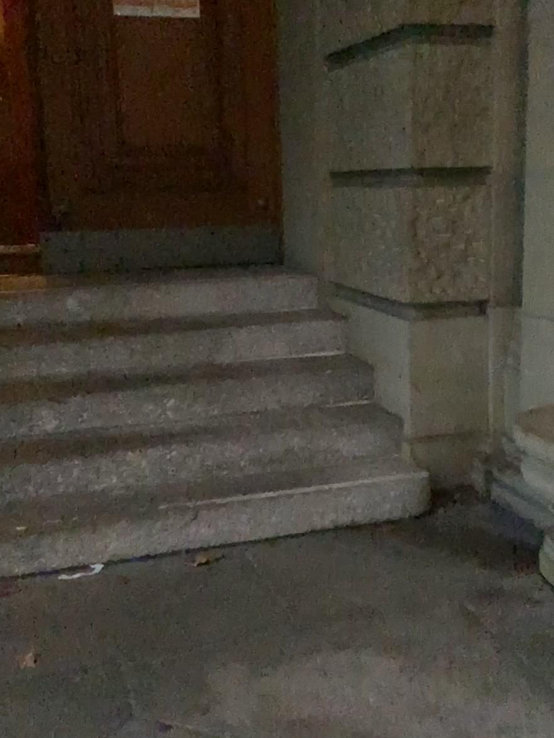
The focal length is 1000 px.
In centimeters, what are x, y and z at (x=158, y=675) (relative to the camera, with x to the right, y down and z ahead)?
(-30, 78, 258)

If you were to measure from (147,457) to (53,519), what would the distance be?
439 millimetres

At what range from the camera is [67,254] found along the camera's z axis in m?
5.01

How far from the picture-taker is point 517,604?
2.89 m

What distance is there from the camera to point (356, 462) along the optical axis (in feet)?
12.5

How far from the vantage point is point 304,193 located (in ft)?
16.3

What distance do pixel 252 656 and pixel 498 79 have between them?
2307mm

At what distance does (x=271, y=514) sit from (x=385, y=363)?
0.90 meters

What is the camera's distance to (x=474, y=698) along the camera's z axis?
2371mm

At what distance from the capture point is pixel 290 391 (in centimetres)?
413

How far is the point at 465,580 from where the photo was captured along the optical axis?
3.09 metres

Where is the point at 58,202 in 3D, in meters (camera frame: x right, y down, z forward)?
(-1.07, -0.82, 4.96)

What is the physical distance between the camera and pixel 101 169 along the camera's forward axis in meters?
5.01

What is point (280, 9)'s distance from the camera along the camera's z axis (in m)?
4.91

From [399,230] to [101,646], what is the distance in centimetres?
194

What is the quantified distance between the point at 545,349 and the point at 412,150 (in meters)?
0.90

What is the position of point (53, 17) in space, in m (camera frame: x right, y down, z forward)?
(-1.07, -1.68, 4.84)
